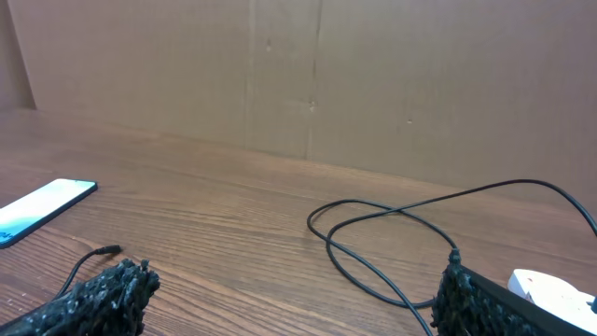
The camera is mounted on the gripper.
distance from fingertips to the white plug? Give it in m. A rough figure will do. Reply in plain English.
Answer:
It's 0.36 meters.
